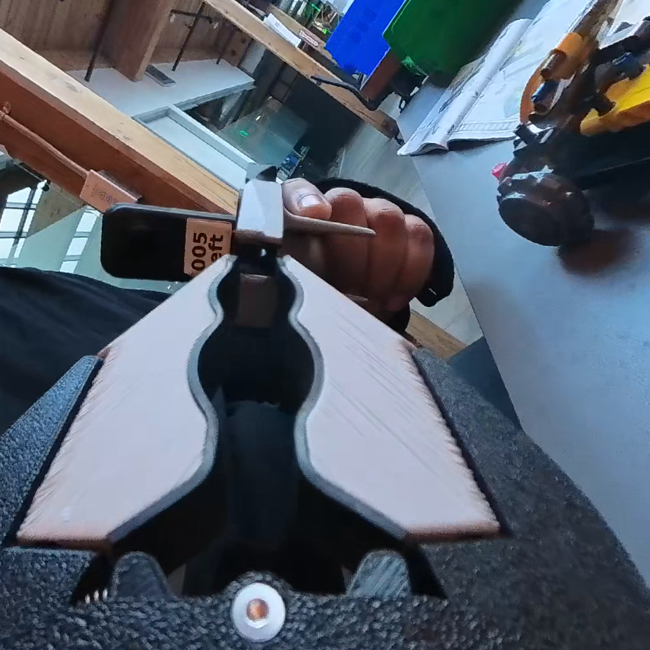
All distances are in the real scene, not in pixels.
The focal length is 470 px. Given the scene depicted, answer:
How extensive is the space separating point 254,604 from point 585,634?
0.038 metres

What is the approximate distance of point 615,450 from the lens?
0.485ft

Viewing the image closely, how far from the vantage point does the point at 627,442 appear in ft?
0.482

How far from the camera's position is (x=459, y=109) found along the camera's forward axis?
463 mm

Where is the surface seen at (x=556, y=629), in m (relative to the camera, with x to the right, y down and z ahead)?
(0.025, 0.035, 0.060)

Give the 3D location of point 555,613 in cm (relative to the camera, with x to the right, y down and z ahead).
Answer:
(2.6, 3.4, 6.1)

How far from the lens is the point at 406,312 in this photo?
0.294 metres

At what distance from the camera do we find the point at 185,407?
0.081 m

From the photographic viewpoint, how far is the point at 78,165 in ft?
3.116

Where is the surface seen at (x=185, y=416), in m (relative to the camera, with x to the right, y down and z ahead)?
(-0.025, 0.015, 0.079)

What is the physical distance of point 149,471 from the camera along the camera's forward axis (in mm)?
69

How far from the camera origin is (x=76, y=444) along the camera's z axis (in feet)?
0.235

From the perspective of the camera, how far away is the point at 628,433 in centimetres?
14.8
